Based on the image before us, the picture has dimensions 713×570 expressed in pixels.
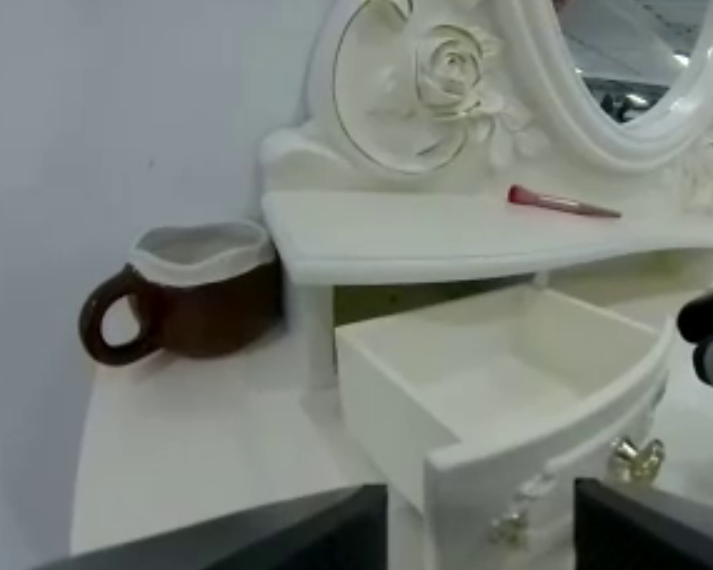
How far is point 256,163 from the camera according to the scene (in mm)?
286

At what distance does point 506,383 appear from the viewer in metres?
0.212

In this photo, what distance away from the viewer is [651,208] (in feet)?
1.352

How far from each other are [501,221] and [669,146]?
34.5 centimetres

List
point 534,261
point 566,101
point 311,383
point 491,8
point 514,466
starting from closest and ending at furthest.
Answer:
point 514,466, point 534,261, point 311,383, point 491,8, point 566,101

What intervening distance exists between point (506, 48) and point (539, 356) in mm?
251

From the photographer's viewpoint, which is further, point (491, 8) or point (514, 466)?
point (491, 8)

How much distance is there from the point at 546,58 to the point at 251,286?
0.293 m

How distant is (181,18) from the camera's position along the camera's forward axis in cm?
23.2

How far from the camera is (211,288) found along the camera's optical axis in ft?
0.733

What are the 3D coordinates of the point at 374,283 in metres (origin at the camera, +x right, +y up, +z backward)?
(0.008, 0.001, -0.172)

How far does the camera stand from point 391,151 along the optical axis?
28.5cm

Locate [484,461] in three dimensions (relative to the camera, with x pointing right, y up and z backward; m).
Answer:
(0.032, -0.048, -0.090)

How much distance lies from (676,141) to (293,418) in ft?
1.803

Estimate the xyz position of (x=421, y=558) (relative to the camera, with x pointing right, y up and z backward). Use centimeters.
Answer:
(2.0, -11.1, -13.1)

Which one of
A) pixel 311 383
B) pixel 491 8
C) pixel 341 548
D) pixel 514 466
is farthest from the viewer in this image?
pixel 491 8

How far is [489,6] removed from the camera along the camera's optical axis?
248mm

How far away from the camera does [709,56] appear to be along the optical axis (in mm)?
356

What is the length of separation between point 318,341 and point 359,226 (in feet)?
0.217

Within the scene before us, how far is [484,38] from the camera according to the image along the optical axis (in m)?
0.258

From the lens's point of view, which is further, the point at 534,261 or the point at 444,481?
the point at 534,261

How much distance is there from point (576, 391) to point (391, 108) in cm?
23.7

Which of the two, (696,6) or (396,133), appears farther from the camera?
(696,6)
